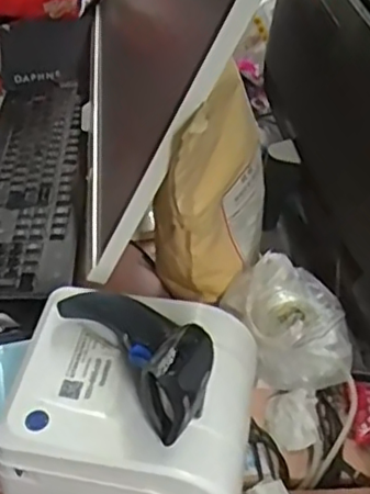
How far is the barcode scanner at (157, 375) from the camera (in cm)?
55.2
